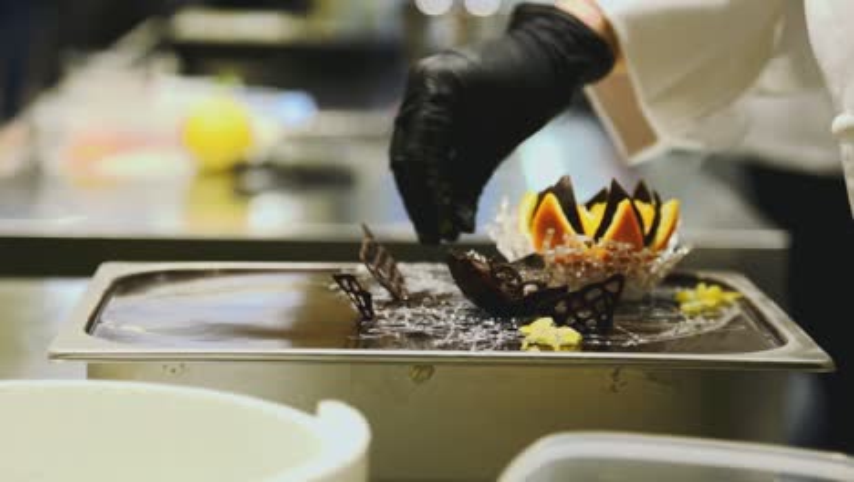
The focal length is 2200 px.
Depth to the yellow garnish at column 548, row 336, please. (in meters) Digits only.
1.381
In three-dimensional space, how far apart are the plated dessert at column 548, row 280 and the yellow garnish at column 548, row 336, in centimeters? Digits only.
10.4
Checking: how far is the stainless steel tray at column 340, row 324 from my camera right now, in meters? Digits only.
1.428
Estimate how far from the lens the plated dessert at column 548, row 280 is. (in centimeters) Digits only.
147.9
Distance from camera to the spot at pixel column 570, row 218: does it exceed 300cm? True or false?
False.
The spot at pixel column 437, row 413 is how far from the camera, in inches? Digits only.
52.9
